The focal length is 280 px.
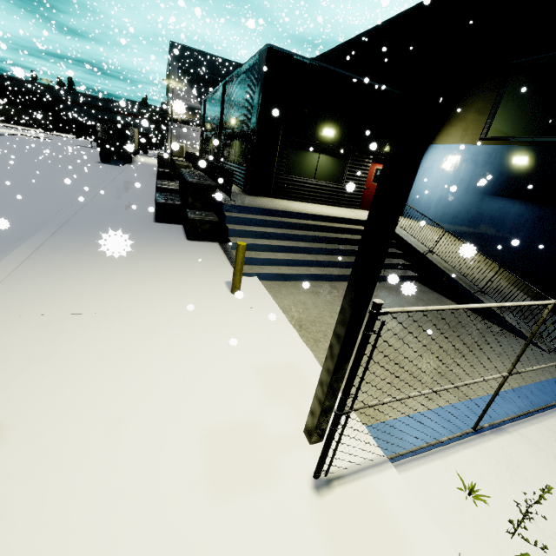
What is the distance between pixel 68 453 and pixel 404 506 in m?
3.26

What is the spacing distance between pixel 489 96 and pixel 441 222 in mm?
4998

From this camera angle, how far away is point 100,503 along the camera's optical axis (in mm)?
2309

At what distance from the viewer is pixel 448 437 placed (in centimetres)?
367

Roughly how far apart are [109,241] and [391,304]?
23.6 ft

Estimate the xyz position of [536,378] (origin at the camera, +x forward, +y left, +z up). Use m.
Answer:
(5.46, -5.08, -1.97)

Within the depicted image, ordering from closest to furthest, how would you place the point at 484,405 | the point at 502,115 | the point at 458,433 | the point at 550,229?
the point at 458,433, the point at 484,405, the point at 550,229, the point at 502,115

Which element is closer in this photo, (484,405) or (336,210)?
(484,405)

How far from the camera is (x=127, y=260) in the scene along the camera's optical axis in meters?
6.85

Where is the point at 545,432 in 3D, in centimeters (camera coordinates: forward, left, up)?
(418, -402, -232)

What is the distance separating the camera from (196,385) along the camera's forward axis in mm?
3637

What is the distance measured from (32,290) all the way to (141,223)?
5.45m

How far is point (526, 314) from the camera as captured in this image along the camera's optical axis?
307 inches

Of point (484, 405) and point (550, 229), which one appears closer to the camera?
point (484, 405)

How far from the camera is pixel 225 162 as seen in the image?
53.3 ft

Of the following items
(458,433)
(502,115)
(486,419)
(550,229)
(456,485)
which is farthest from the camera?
(502,115)

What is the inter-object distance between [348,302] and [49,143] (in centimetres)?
5015

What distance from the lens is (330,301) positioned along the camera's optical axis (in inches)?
278

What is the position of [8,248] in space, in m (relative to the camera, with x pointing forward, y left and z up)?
(6.70, 6.50, 0.70)

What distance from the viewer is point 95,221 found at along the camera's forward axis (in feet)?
30.3

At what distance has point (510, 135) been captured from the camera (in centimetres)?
1038

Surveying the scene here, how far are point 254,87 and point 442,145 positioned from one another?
28.7ft
